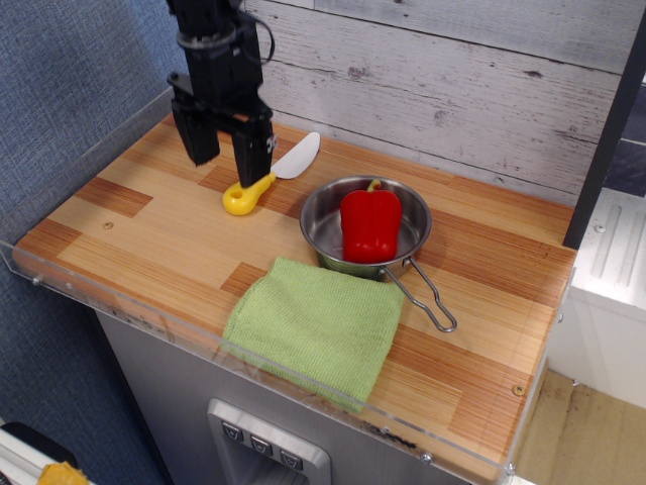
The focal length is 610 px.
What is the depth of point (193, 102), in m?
0.465
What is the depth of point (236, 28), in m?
0.415
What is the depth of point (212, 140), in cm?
49.2
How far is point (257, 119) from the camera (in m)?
0.429
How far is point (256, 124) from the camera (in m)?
0.426
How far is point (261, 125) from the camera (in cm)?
42.1
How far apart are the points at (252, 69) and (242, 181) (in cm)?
8.1
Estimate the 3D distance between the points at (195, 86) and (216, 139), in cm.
6.9
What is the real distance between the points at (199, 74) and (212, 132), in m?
0.073
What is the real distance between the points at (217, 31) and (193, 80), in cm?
4.6
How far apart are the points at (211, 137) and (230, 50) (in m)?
0.092
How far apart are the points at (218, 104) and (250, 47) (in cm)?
4.6
